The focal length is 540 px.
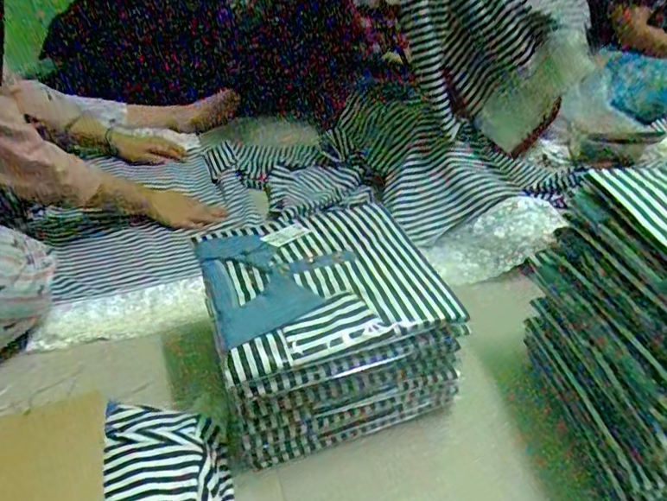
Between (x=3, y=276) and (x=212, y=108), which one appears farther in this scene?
(x=212, y=108)

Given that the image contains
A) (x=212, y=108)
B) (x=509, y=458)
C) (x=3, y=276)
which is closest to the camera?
(x=3, y=276)

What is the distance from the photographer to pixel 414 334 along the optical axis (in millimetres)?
604

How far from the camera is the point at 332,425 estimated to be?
2.163 feet

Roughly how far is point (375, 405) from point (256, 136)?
0.777 meters

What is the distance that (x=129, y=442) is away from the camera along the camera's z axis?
58.3 cm

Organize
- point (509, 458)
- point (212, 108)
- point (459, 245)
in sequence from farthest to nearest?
point (212, 108)
point (459, 245)
point (509, 458)

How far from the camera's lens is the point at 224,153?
4.196 feet

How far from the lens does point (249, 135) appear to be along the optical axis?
1269mm

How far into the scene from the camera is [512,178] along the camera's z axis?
116.5 cm

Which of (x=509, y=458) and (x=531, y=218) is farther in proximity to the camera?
(x=531, y=218)

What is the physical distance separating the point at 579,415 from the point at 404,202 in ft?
1.816

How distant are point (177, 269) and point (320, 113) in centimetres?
60.1

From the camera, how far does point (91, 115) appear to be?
121.2 centimetres

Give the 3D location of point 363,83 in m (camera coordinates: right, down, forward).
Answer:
(0.070, -0.391, 1.271)

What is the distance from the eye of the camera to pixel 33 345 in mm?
784

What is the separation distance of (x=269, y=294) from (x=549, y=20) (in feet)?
2.401

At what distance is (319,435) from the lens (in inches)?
26.01

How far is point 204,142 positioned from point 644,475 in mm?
1110

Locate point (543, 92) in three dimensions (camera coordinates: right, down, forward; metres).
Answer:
(0.409, -0.307, 1.058)

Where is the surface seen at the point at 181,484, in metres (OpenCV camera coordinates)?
(-0.152, 0.234, 0.546)

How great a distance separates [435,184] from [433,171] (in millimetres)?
31
